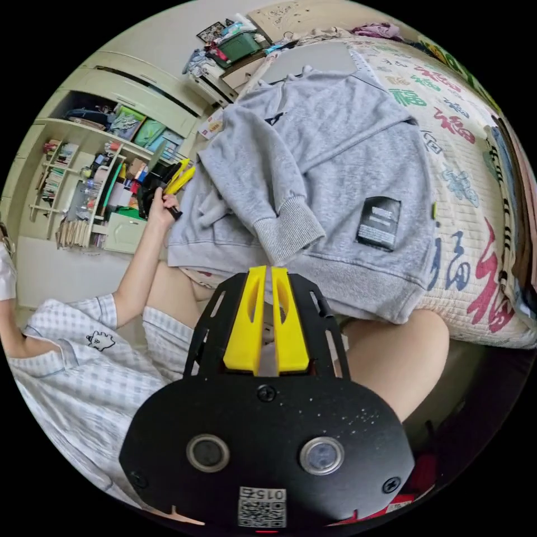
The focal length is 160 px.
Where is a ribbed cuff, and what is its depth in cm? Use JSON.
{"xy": [295, 228], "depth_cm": 24.1}
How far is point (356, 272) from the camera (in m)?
0.221
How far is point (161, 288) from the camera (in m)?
0.437
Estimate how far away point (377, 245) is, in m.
0.204
